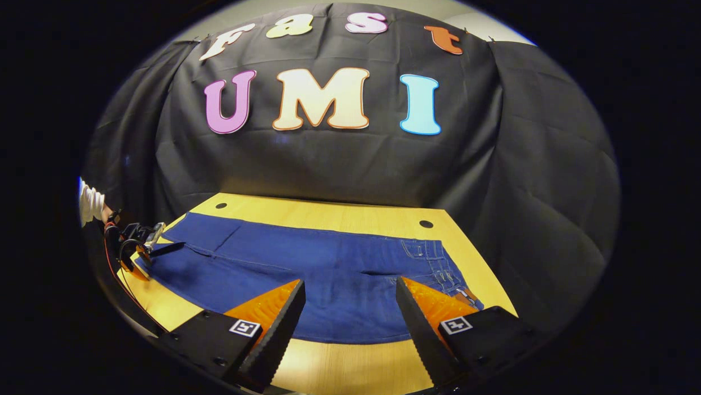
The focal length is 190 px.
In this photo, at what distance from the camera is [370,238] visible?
508 mm

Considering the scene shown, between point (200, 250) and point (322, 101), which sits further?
point (322, 101)

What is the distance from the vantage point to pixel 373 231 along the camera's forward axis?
0.57m

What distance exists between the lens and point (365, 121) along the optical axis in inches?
25.61

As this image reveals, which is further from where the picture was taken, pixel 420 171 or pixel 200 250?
pixel 420 171

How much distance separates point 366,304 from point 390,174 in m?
0.57

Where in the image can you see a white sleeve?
(90, 202)

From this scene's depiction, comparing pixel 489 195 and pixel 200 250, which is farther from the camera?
pixel 489 195

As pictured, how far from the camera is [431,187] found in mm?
739

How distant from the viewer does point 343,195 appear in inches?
30.78

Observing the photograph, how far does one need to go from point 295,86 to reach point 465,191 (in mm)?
902

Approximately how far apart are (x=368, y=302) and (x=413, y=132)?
664 millimetres

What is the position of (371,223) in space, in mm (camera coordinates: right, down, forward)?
(74, 101, 621)

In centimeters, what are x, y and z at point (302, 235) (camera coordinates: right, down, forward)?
(-14.0, 12.4, 50.8)

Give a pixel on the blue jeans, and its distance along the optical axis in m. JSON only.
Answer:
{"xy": [328, 267], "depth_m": 0.384}

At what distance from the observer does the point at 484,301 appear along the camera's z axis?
0.857ft

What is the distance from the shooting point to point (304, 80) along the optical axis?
0.57m

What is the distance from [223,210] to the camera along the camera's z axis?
630 millimetres

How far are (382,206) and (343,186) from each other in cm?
19.0

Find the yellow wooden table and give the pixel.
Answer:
(339, 363)
